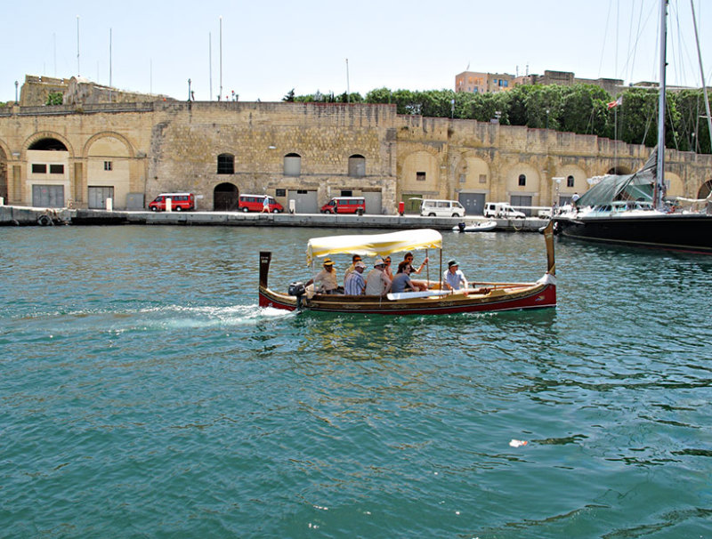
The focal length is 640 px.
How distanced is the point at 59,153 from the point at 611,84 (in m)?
62.0

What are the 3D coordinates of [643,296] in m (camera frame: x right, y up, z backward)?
(7.88, -0.75, -17.70)

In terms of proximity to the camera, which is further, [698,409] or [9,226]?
[9,226]

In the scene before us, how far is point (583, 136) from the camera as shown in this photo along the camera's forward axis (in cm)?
5019

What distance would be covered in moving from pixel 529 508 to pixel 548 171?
153 feet

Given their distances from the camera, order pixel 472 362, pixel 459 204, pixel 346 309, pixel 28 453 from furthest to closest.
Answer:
pixel 459 204 → pixel 346 309 → pixel 472 362 → pixel 28 453

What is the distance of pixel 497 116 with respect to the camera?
5116 centimetres

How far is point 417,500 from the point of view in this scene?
666 cm

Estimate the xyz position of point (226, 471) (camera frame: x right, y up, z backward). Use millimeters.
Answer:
(-1439, -2249, -7164)

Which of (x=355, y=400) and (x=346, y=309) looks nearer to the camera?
(x=355, y=400)

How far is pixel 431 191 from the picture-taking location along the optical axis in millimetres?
47906

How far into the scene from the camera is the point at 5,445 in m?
7.71

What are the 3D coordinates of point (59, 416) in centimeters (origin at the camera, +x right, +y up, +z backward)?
(-394, -196, -856)

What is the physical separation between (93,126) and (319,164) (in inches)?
632

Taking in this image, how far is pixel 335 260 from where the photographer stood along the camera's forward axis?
25.6 metres

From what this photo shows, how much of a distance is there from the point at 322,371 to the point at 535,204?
4272 centimetres

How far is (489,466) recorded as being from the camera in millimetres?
7340

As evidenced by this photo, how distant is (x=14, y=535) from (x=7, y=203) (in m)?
45.4

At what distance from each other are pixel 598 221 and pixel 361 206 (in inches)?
613

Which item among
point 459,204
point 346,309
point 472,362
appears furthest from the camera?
point 459,204

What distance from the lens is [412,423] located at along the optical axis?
8477 millimetres

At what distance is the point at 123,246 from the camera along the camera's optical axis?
27.4 m

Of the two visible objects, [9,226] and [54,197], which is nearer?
[9,226]
